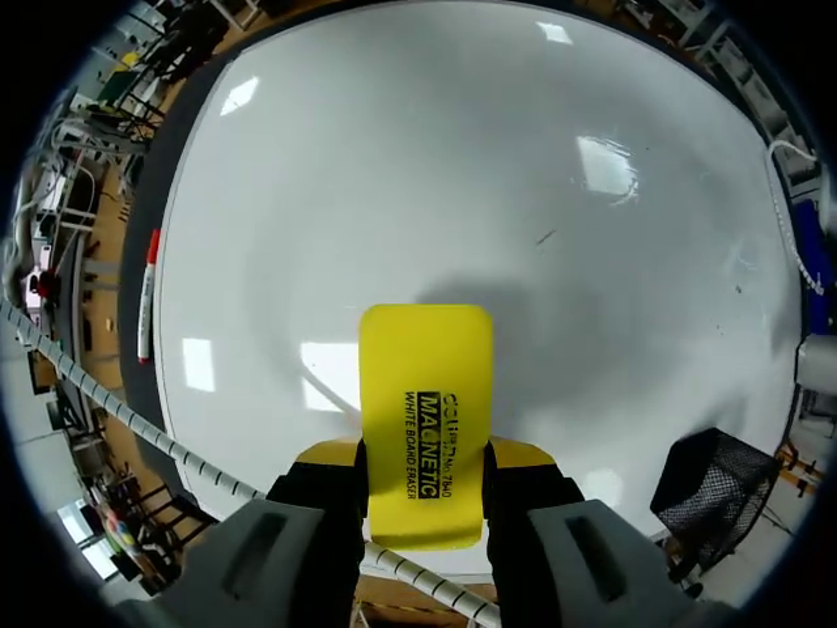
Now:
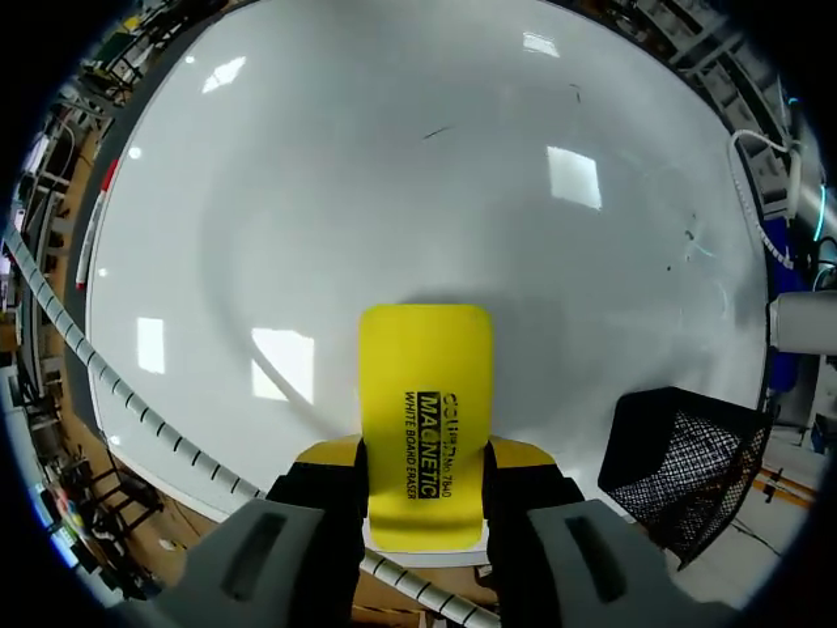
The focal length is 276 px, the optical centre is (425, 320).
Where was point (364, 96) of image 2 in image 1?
[464, 186]
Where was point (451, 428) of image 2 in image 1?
moved
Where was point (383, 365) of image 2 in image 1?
moved
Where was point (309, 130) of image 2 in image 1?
[414, 231]
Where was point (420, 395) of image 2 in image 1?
moved
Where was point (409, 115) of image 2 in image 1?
[518, 215]
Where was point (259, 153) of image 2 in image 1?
[361, 256]
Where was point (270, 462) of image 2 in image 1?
hidden
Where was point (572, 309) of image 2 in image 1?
[646, 389]
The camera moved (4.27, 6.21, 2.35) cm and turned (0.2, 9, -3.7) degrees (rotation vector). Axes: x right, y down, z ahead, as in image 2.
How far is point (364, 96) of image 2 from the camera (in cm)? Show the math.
In image 1: (464, 186)
Lens distortion: too large to triangulate
Estimated depth: about 12.7 cm
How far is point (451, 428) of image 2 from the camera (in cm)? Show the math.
In image 1: it moved, so can't triangulate
Estimated depth: about 8.8 cm
